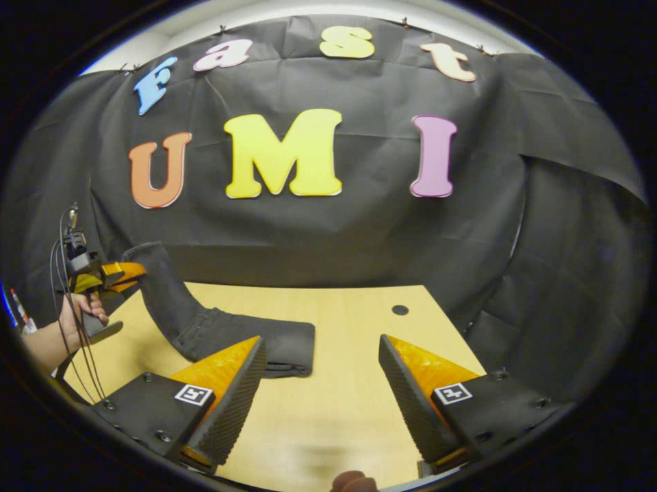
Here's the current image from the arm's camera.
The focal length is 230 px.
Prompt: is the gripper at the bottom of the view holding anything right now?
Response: no, its jaws are open with nothing between them.

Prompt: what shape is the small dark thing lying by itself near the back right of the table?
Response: round and flat, like a disc

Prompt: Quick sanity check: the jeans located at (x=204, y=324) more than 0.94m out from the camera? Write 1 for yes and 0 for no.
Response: 0

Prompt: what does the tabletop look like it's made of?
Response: it looks like light-coloured wood.

